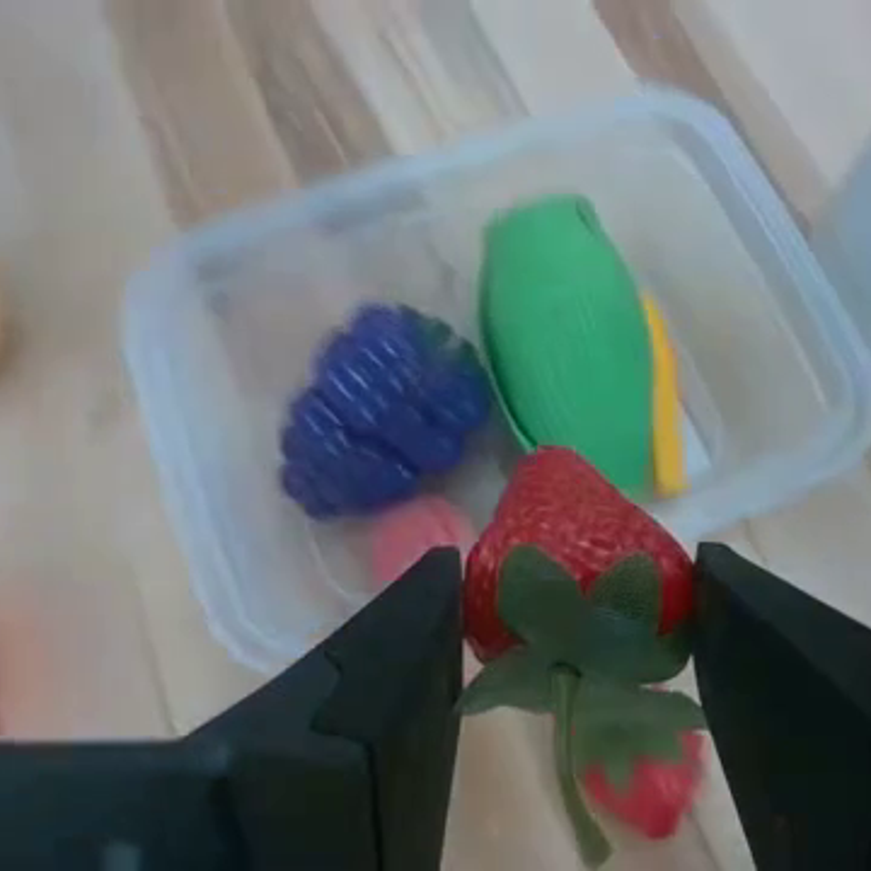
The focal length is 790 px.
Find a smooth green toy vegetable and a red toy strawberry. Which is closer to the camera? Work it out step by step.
Smooth green toy vegetable: at (560, 310), depth ≈ 21.2 cm
Red toy strawberry: at (577, 593), depth ≈ 9.8 cm
Comparison: 9.8 < 21.2
Closer to the camera: red toy strawberry
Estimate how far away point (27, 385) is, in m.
0.246
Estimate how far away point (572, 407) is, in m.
0.209
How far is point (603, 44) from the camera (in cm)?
30.0
